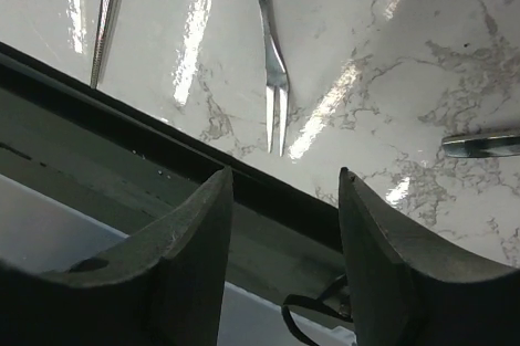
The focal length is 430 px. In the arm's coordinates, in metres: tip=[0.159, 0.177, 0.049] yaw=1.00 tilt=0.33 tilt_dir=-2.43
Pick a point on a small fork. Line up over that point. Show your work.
Small fork: at (273, 59)
Spot straight below the gripper: (317, 101)
Gap right in the picture ≈ -0.017 m
Gap up in the picture ≈ 0.017 m
Picture right, in the arm's axes = (cos(yaw), sin(yaw)) = (cos(1.00), sin(1.00)) = (0.540, 0.841)
Picture up, in the arm's axes = (-sin(yaw), cos(yaw)) = (-0.841, 0.540)
Move = gap right · picture right + gap up · picture up = -0.017 · (0.540, 0.841) + 0.017 · (-0.841, 0.540) = (-0.023, -0.005) m
New position = tip + move = (0.159, 0.177) + (-0.023, -0.005) = (0.136, 0.172) m
Distance to move = √((-0.023)² + (-0.005)²) = 0.024 m
Lined up before the move (within 0.02 m)? 0.024 ≥ 0.02, so no
